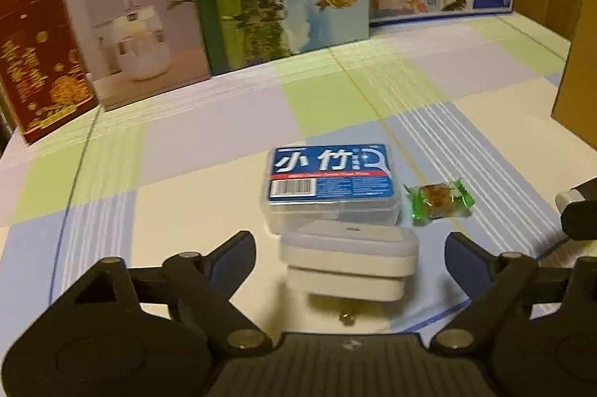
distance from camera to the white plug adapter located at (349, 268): 15 centimeters
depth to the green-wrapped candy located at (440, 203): 22 centimeters
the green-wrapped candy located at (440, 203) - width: 2 centimeters
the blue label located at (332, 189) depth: 21 centimeters
